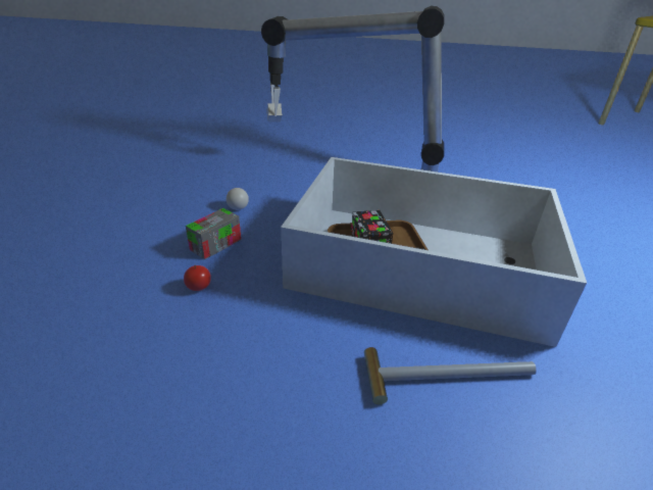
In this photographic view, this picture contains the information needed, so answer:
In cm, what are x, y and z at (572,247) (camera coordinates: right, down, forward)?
(50.8, 0.5, 88.9)

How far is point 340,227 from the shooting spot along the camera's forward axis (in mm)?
1219

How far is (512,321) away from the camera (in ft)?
2.90

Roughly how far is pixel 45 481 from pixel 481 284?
0.80m

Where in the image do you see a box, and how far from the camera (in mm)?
[370,227], 1119 mm

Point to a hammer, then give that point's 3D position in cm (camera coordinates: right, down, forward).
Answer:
[435,373], at (20.1, 23.7, 79.7)

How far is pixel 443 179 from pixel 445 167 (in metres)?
0.48

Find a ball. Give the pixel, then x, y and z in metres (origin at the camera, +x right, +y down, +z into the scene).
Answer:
(237, 198), at (-0.262, -0.136, 1.267)

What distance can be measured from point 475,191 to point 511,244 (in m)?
0.18

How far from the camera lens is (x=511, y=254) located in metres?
1.15

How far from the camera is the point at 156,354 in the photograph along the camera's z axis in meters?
0.84

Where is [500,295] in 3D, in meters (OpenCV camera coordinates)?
(0.347, 0.101, 0.859)

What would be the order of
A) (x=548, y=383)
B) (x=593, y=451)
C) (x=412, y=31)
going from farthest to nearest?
(x=412, y=31)
(x=548, y=383)
(x=593, y=451)

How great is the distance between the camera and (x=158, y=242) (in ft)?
3.80

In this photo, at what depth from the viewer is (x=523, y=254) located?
3.792 ft

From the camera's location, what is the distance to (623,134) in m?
1.99

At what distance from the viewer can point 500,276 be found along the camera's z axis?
2.742 feet

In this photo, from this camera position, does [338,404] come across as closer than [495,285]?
Yes

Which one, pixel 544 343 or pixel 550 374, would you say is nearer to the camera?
pixel 550 374

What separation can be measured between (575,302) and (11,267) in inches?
49.68
